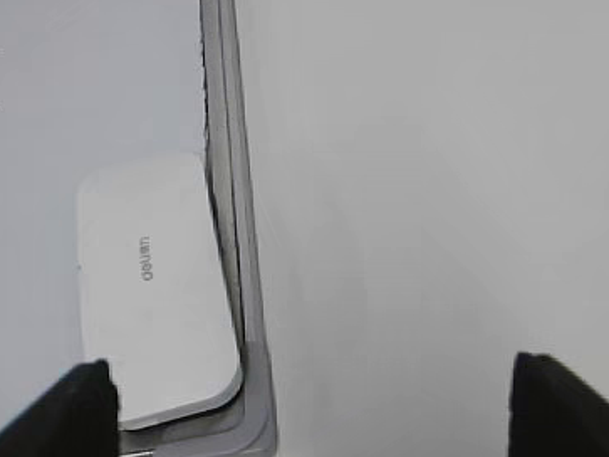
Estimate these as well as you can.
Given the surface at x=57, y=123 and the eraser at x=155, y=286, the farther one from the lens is the surface at x=57, y=123.
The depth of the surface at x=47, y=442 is 9.3 cm.
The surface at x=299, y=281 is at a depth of 36.5 cm.
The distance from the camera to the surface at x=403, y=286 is 35.8 cm.
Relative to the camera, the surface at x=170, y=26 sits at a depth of 46.3 cm.
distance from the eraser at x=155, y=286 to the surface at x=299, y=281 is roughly 6.5 cm
